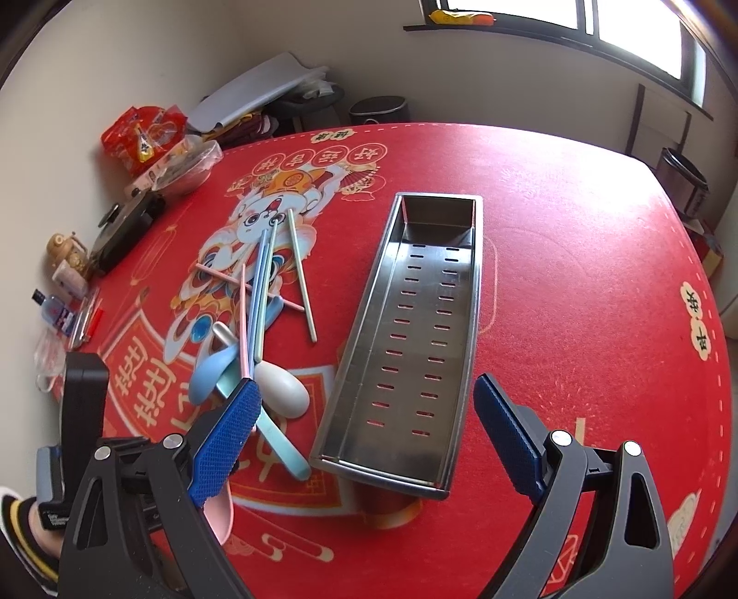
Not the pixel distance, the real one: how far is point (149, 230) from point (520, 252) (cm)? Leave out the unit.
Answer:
74.8
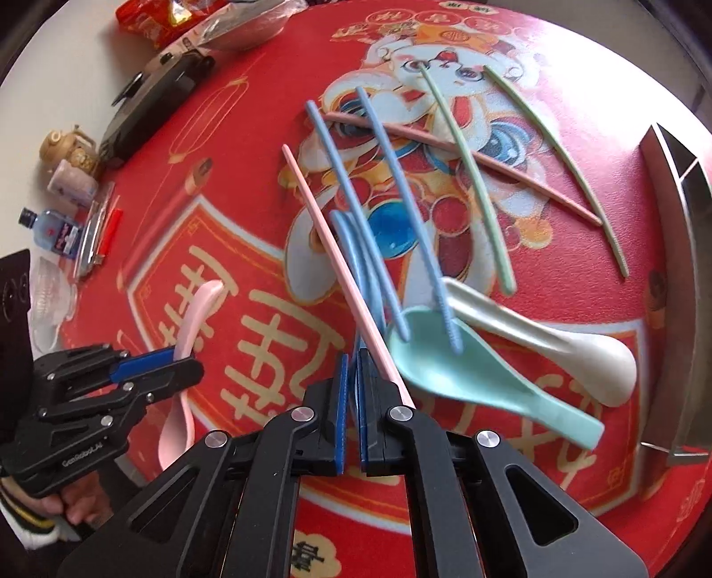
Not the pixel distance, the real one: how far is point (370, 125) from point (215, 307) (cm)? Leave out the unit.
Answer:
17.9
